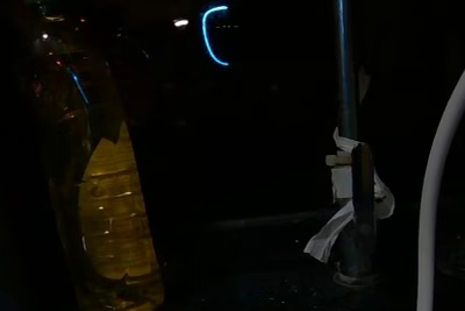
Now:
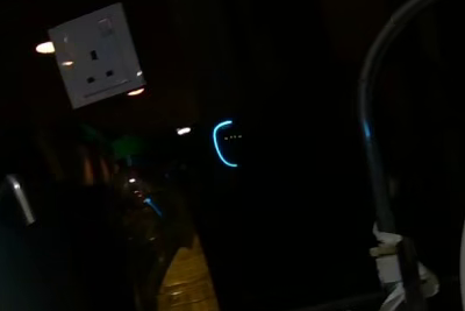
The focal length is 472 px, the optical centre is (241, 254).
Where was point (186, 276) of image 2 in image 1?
[111, 166]
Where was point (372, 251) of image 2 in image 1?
[328, 158]
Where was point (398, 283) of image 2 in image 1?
[349, 199]
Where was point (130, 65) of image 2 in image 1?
out of view
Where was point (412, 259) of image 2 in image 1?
[368, 171]
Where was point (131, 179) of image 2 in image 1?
[44, 35]
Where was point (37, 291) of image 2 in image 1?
out of view
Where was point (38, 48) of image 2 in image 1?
out of view
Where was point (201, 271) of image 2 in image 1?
[128, 162]
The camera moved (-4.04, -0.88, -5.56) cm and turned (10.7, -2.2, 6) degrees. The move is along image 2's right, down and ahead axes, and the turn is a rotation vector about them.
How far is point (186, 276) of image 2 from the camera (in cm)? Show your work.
Same point in image 1: (111, 166)
Lens distortion: small
Corrected for the turn = (111, 166) rotated by (-10.7, 2.2, -6) degrees = (128, 268)
Disparity in x = 128 - 186 = -58 px
Pixels from centre = 128 - 241 = -113 px
Depth = (focal length * move right - pixels from centre * move ahead) / disparity = (472 * (-4.04) - (-113) * (-5.56)) / (-58) = (-1906.88 - 628.28) / (-58) = -2535.16 / (-58) = 43.7 cm
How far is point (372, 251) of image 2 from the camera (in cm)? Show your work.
Same point in image 1: (328, 158)
Lens distortion: small
Corrected for the turn = (328, 158) rotated by (-10.7, 2.2, -6) degrees = (339, 238)
Disparity in x = 339 - 372 = -33 px
Pixels from centre = 339 - 241 = 98 px
Depth = (focal length * move right - pixels from centre * move ahead) / disparity = (472 * (-4.04) - 98 * (-5.56)) / (-33) = (-1906.88 - (-544.88)) / (-33) = -1362 / (-33) = 41.3 cm
